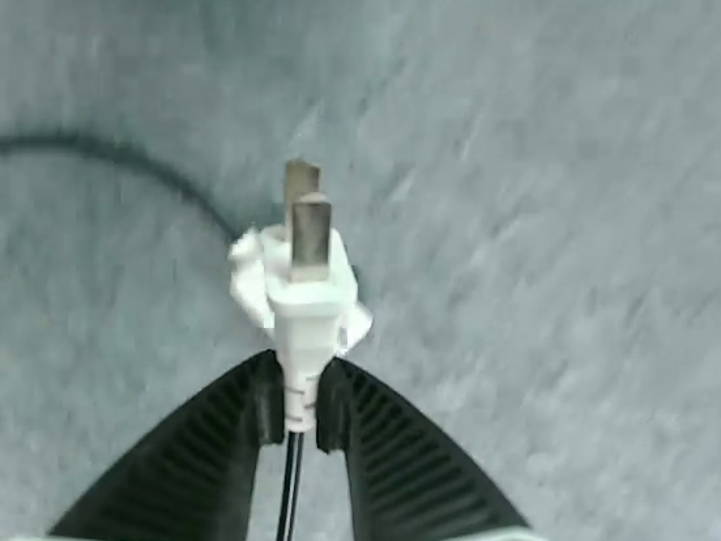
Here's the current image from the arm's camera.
- If you stretched a string from the spot at pixel (430,367) straight to the grey mat seen at (577,147), how long would it be? Use centimeters. Number only.
= 11.0
- Which of the two, the spot at pixel (395,485) or the grey mat seen at (577,147), is further from the camera?
= grey mat seen at (577,147)
- Which one's further back, the spot at pixel (324,242) or the spot at pixel (131,97)?
= spot at pixel (131,97)
- the depth at the spot at pixel (430,367)? Use centimeters. Number only.
= 25.6
- Is the spot at pixel (550,109) located more distant from the camera compared to the spot at pixel (579,506)?
= Nope
- Depth of the spot at pixel (579,396) from the viewer? Use centimeters. Number only.
= 26.4
- distance from the spot at pixel (324,242) to the spot at pixel (579,506)? Use centimeters. Number only.
= 23.0
